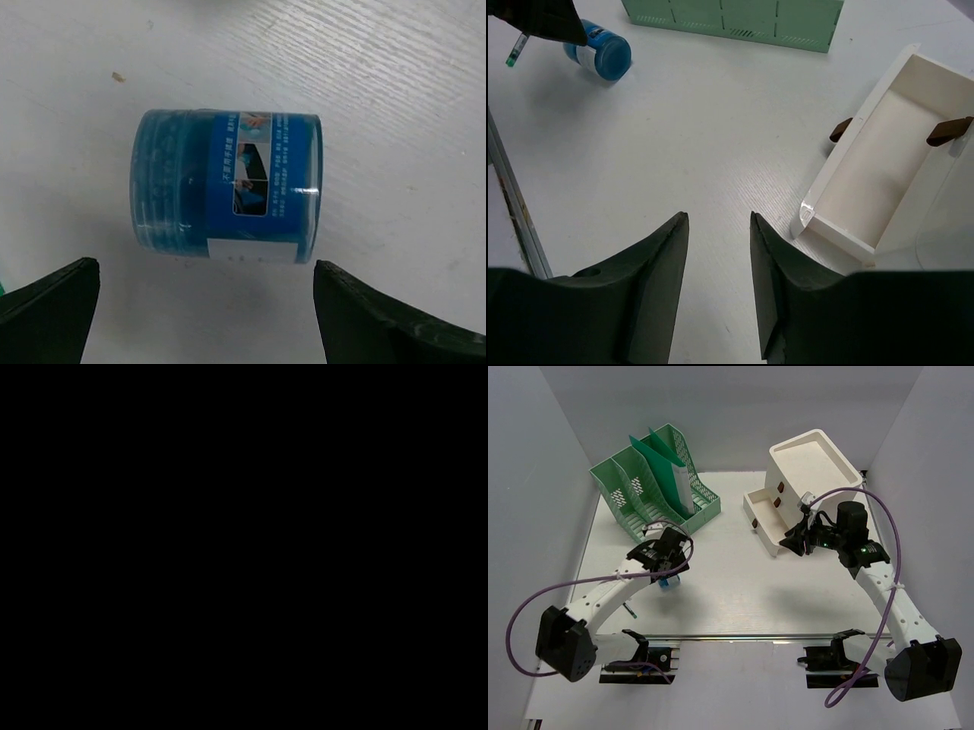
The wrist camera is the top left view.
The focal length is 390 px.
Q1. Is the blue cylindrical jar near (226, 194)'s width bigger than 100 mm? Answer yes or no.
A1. No.

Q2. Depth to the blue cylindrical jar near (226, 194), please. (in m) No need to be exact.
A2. 0.14 m.

